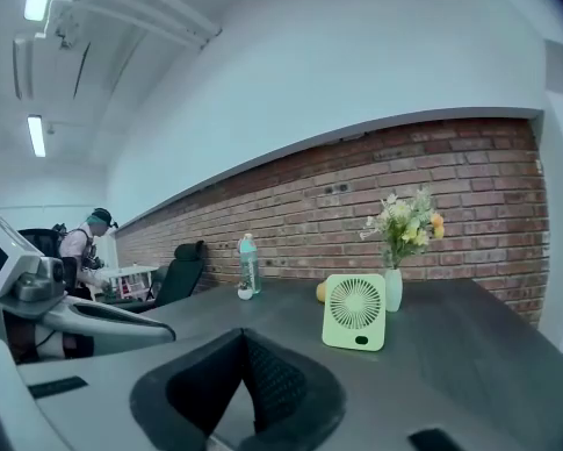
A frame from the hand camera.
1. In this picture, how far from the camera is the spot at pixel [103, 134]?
roughly 1.99 m
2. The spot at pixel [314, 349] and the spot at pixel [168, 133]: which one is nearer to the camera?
the spot at pixel [314, 349]
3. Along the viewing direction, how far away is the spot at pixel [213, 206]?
roughly 1.25 m
